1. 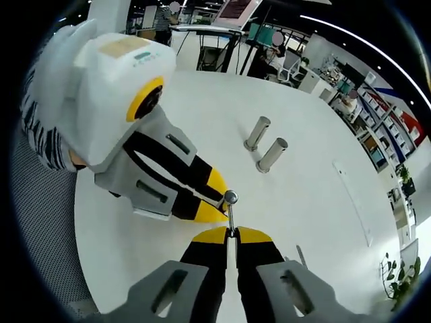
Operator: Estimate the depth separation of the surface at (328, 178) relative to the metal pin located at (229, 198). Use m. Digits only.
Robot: 0.157
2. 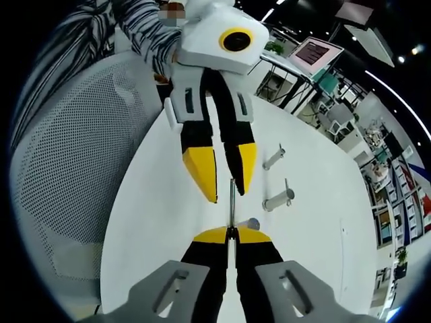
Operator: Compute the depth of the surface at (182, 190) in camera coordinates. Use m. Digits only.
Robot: 0.218
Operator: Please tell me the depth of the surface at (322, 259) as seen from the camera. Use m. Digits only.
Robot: 0.227
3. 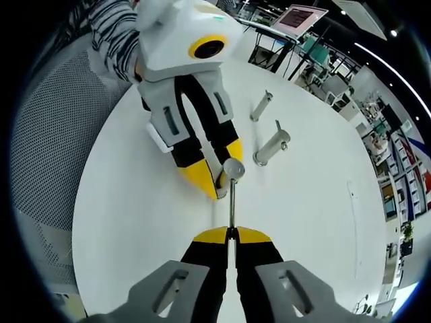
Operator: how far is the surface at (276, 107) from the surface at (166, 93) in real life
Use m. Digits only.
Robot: 0.291
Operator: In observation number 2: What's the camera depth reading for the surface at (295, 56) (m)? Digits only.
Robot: 0.541
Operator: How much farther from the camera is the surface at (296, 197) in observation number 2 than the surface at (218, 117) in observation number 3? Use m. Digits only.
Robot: 0.163
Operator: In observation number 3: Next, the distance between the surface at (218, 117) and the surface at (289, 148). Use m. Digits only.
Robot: 0.181
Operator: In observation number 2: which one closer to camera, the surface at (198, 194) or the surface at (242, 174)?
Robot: surface at (242, 174)
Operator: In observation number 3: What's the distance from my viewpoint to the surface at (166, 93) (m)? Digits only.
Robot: 0.102
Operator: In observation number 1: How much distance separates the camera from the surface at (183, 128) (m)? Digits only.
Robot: 0.243
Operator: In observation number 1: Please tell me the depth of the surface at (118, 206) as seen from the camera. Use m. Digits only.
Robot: 0.140
